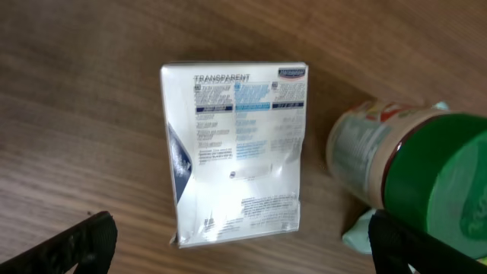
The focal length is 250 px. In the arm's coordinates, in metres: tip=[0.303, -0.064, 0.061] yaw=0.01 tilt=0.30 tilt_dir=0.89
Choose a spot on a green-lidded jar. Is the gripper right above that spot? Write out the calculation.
Green-lidded jar: at (426, 179)
Going straight down, the gripper lands at: (225, 175)
Offset right in the image ≈ 0.076 m
Offset up in the image ≈ 0.015 m
Image right, in the arm's axes = (cos(yaw), sin(yaw)) = (cos(0.01), sin(0.01)) = (1.000, 0.010)
Image up, in the arm's axes = (-sin(yaw), cos(yaw)) = (-0.010, 1.000)
Move = offset right * image right + offset up * image up = 0.076 * (1.000, 0.010) + 0.015 * (-0.010, 1.000) = (0.076, 0.016) m
New position = tip + move = (0.303, -0.064) + (0.076, 0.016) = (0.379, -0.048) m
Length of the move = sqrt(0.076^2 + 0.016^2) = 0.078 m
Lined up (within 0.02 m)? 0.078 >= 0.02, so no
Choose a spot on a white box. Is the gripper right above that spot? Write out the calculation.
White box: at (237, 155)
Going straight down, the gripper lands at: (225, 175)
Offset right in the image ≈ 0.007 m
Offset up in the image ≈ 0.012 m
Image right, in the arm's axes = (cos(yaw), sin(yaw)) = (cos(0.01), sin(0.01)) = (1.000, 0.010)
Image up, in the arm's axes = (-sin(yaw), cos(yaw)) = (-0.010, 1.000)
Move = offset right * image right + offset up * image up = 0.007 * (1.000, 0.010) + 0.012 * (-0.010, 1.000) = (0.007, 0.012) m
New position = tip + move = (0.303, -0.064) + (0.007, 0.012) = (0.310, -0.052) m
Length of the move = sqrt(0.007^2 + 0.012^2) = 0.014 m
Lined up (within 0.02 m)? 0.014 < 0.02, so yes
